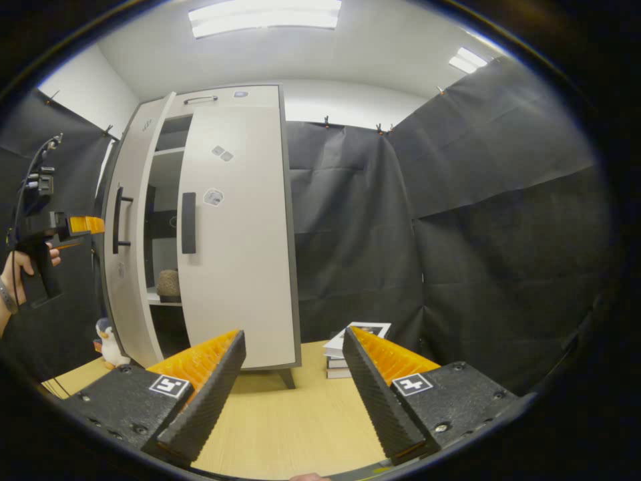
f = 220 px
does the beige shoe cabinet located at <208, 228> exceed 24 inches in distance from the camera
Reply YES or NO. NO
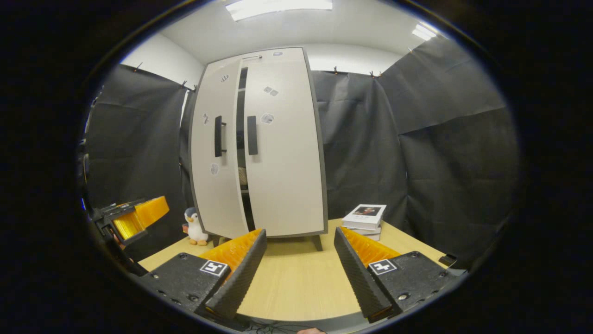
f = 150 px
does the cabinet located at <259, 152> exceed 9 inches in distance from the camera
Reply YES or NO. YES
